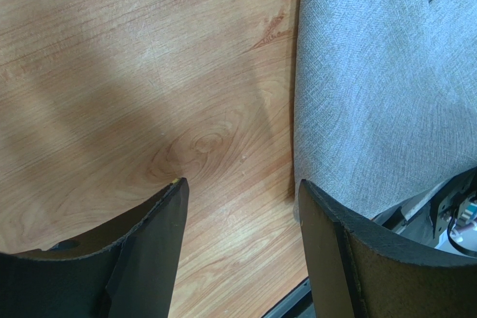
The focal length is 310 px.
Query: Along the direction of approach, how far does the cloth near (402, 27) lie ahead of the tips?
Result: 10.8 cm
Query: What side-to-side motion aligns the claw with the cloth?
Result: 10.2 cm right
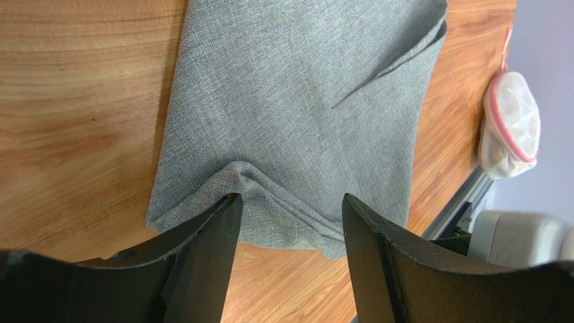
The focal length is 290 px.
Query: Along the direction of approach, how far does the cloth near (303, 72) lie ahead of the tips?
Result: 7.4 cm
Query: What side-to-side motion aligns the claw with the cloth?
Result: 0.8 cm right
